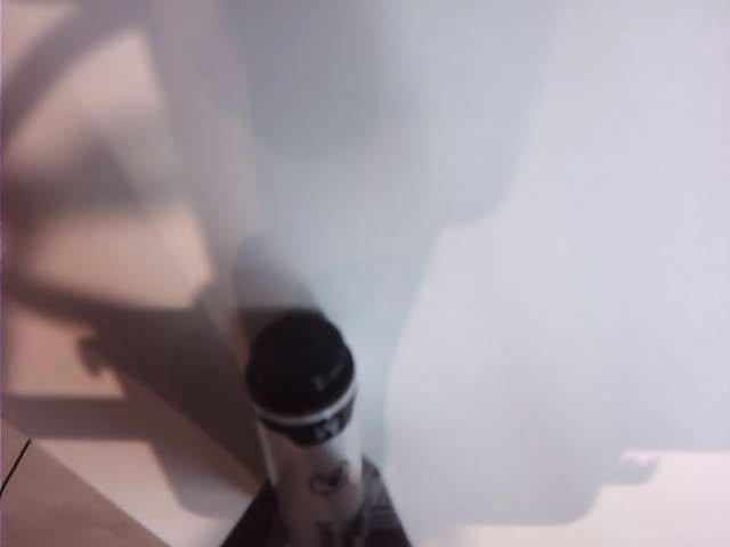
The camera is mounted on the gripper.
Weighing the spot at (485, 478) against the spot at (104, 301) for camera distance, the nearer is the spot at (104, 301).
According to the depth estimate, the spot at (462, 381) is 0.084 m from the camera.
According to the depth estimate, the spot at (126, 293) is 0.075 m from the camera.
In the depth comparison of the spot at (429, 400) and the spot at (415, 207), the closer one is the spot at (415, 207).
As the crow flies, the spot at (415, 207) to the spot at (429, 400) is 0.038 m.
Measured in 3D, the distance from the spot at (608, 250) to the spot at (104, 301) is 0.070 m.
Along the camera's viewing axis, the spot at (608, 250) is 0.068 m out.
